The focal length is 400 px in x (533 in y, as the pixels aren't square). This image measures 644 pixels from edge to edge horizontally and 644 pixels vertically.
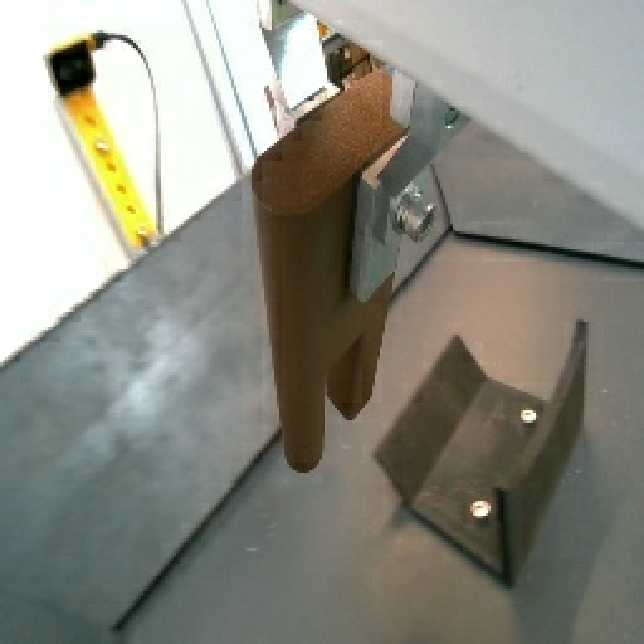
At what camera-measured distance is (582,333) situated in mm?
263

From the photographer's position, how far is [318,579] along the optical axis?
29.5 centimetres

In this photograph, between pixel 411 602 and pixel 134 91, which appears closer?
pixel 411 602

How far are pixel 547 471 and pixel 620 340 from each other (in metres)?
0.150

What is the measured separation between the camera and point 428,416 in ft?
1.062

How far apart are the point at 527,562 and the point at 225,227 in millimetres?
370

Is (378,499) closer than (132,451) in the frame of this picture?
Yes

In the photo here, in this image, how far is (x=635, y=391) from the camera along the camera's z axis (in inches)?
11.94

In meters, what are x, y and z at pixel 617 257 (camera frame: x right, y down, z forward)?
(0.304, -0.050, 0.391)

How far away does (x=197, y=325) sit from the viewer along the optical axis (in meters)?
0.409

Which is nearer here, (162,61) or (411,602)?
(411,602)

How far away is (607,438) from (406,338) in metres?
0.193

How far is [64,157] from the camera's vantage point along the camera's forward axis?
1.555 ft

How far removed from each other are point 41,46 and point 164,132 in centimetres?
14.2

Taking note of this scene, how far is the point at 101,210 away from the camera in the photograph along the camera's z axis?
49.8 cm

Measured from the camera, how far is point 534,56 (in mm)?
63

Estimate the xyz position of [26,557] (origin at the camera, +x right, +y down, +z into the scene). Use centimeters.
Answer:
(-23.3, 14.1, 31.6)

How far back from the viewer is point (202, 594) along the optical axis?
1.048 feet

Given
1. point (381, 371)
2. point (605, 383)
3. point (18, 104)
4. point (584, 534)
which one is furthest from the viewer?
point (18, 104)

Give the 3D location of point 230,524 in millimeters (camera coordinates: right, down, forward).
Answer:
(-76, 136, 355)

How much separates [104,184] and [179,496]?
277 millimetres

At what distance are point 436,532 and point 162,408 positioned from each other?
25.7 cm

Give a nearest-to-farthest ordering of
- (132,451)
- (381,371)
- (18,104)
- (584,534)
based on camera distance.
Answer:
(584,534)
(132,451)
(381,371)
(18,104)
